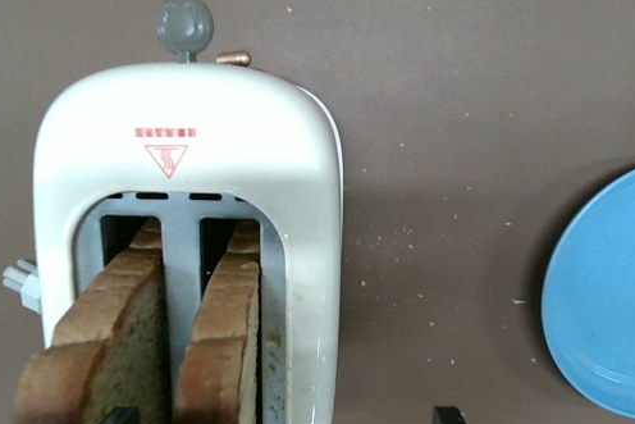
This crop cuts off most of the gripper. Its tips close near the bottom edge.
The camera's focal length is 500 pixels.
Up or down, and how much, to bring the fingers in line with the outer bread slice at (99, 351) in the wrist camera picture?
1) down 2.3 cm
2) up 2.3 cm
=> 2)
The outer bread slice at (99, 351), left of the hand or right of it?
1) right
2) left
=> 2)
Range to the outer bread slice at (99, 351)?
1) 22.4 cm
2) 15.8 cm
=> 2)
